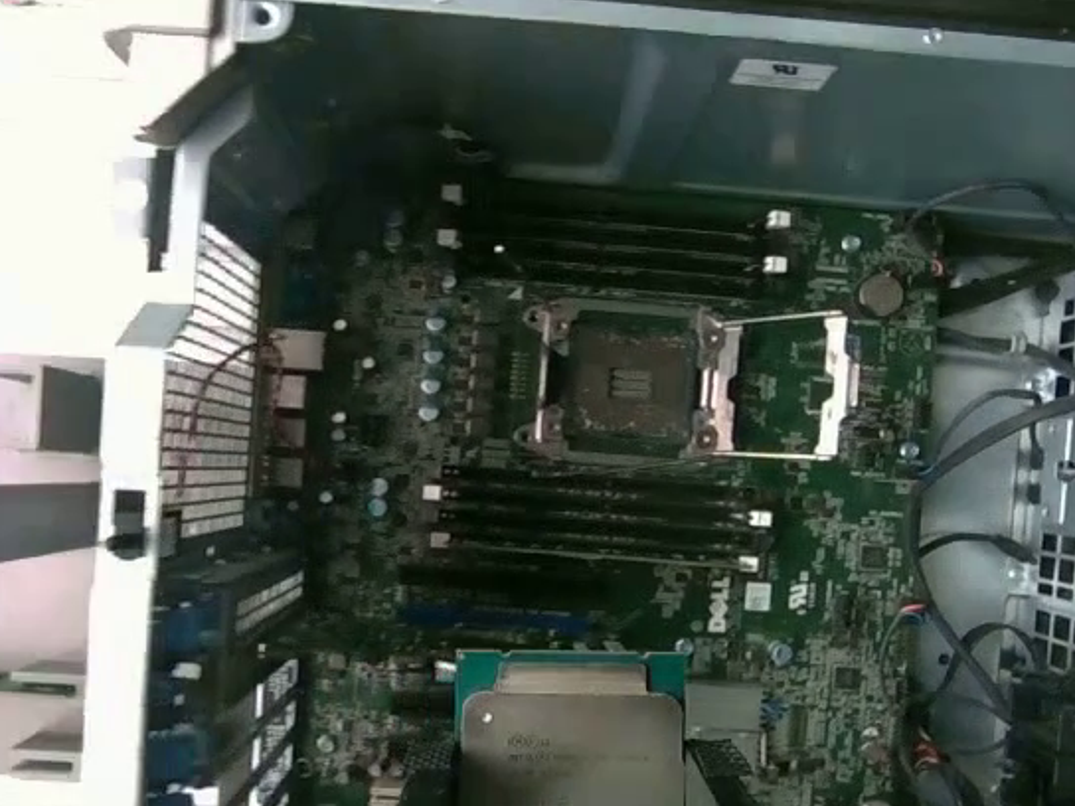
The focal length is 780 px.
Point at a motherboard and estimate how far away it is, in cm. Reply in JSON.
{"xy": [615, 421], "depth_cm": 36.6}
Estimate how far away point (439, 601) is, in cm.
36.8
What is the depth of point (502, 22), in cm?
22.4
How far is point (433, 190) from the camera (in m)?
0.37
